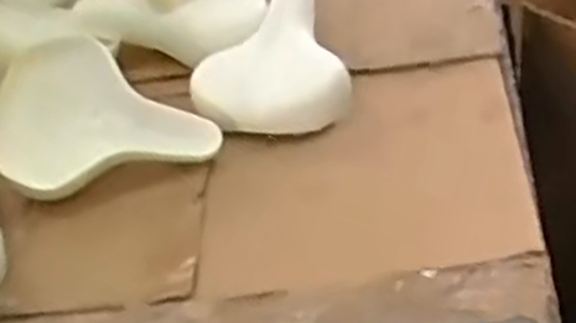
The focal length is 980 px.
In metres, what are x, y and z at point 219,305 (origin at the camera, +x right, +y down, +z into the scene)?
(-0.070, 0.148, 1.008)

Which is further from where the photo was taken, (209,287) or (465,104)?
(465,104)

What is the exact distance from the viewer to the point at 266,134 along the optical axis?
1.180m

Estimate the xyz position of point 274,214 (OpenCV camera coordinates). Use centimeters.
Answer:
(-1.5, 5.9, 108.8)

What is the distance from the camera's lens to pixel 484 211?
40.86 inches

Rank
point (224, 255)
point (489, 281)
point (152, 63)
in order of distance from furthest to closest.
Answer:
point (152, 63) → point (224, 255) → point (489, 281)

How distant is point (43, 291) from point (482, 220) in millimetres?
477

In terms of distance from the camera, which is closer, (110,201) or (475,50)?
(110,201)

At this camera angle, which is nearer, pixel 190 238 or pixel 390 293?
pixel 390 293

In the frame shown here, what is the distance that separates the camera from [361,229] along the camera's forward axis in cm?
104.3

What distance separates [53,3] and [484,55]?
2.010 ft

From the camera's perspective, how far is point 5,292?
3.532 feet

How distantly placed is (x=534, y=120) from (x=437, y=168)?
48.1 centimetres

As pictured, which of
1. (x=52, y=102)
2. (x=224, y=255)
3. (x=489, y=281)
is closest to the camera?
(x=489, y=281)

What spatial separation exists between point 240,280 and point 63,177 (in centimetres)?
28.2

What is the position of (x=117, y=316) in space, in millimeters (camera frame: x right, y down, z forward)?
(-177, 161, 1030)

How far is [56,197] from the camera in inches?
46.00

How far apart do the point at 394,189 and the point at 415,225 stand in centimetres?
6.7

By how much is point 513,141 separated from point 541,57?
0.368 m

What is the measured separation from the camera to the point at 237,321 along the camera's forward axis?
992 millimetres

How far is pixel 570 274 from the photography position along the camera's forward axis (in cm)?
163.4

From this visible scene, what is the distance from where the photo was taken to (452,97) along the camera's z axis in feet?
3.979

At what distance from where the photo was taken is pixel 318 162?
1.131 m
